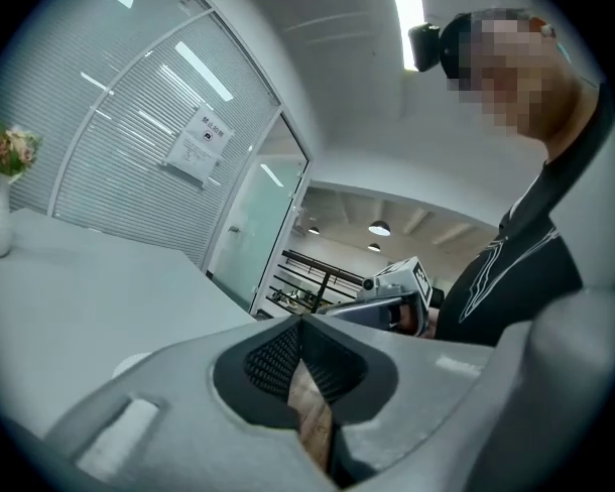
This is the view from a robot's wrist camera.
Point column 301, row 138 appears at a camera distance of 5.8 ft.
From the viewpoint of this photo, point column 381, row 122 is 6.5 ft away.
From the viewpoint of this photo, point column 243, row 301 is 6.8 ft away.
Along the camera's viewing axis, point column 257, row 299 is 6.6 ft out.
Along the optical axis, point column 221, row 274 lies beyond point column 418, row 266 by 6.7 ft.
The camera sees point column 393, row 256 at a depth of 19.2 ft.
